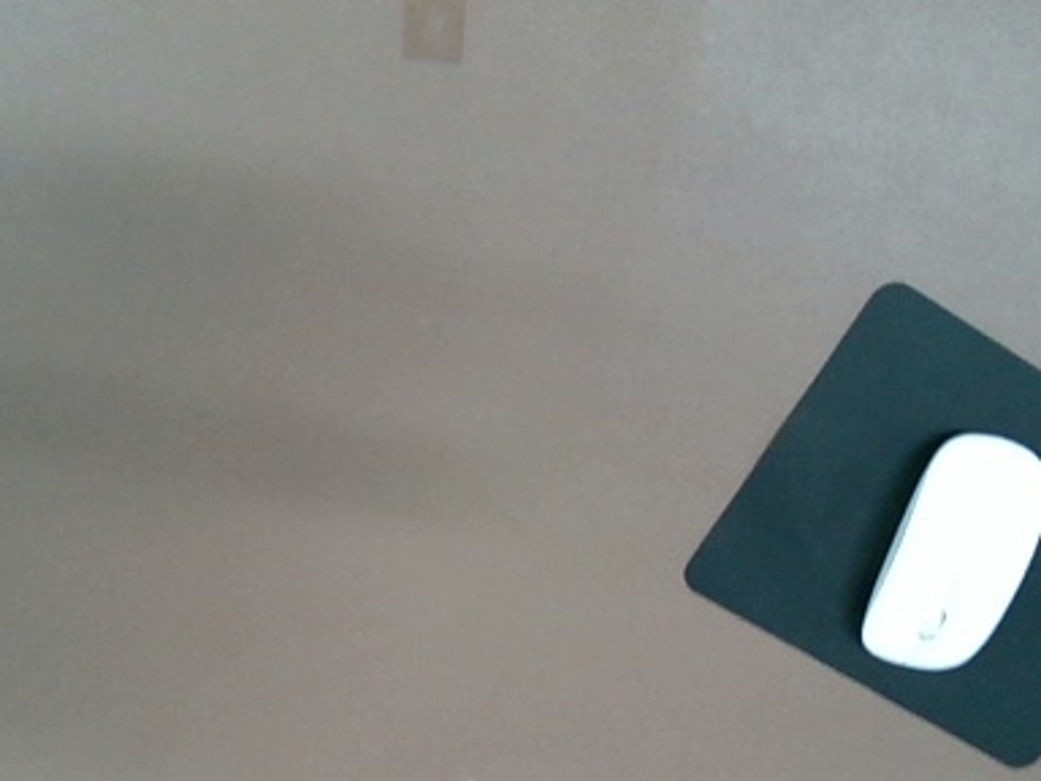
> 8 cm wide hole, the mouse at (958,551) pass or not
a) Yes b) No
a
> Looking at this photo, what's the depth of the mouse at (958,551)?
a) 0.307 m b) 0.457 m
b
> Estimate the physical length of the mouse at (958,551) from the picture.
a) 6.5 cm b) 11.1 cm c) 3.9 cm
b
